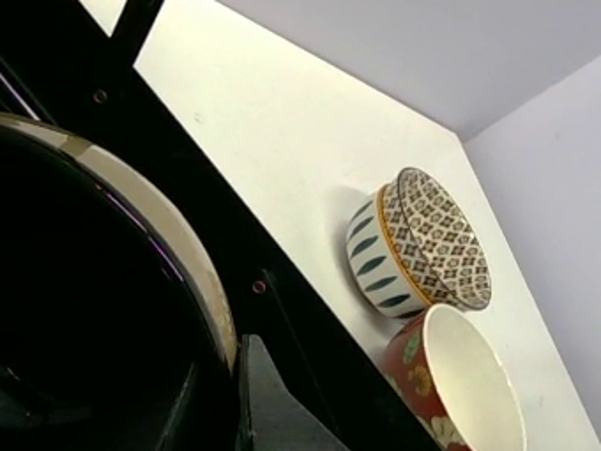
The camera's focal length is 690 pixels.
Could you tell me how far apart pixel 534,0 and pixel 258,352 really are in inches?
27.6 inches or so.
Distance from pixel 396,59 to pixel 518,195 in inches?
~11.2 inches
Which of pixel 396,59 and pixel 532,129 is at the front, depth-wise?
Pixel 396,59 is the nearer one.
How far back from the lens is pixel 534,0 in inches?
Estimated at 28.9 inches.
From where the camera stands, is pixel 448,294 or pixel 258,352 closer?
That would be pixel 258,352.
